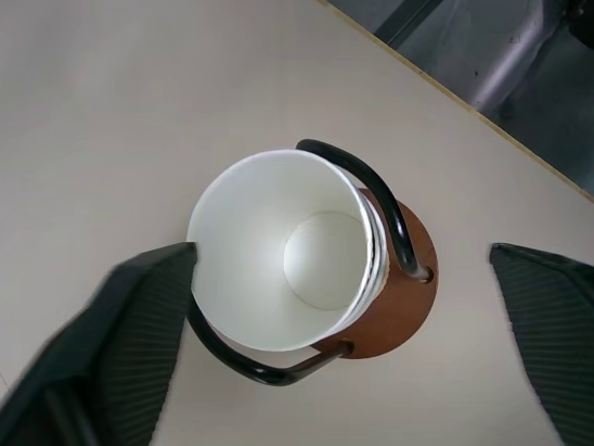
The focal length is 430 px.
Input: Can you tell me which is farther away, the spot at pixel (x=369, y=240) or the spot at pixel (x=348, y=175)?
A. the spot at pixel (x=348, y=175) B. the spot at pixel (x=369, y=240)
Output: A. the spot at pixel (x=348, y=175)
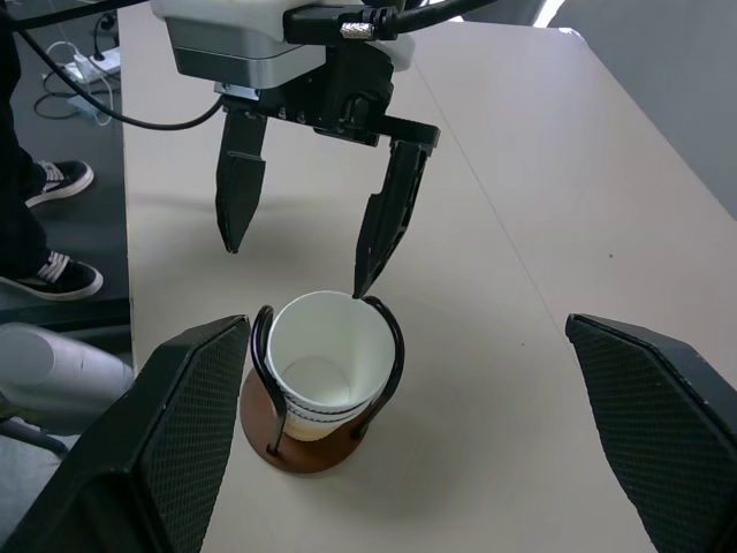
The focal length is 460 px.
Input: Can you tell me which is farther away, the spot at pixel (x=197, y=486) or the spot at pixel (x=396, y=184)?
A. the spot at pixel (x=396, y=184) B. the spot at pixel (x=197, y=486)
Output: A. the spot at pixel (x=396, y=184)
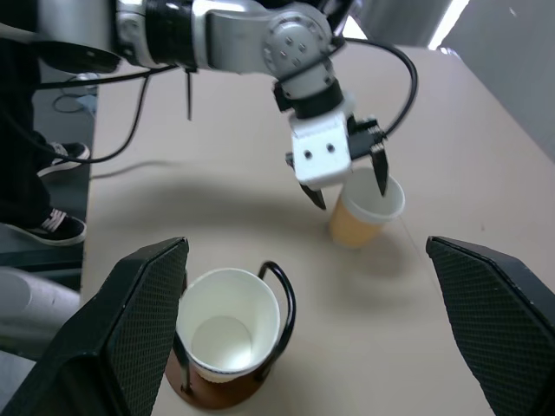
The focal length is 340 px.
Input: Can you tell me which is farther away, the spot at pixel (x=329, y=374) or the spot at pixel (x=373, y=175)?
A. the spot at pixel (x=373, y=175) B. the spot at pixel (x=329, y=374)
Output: A. the spot at pixel (x=373, y=175)
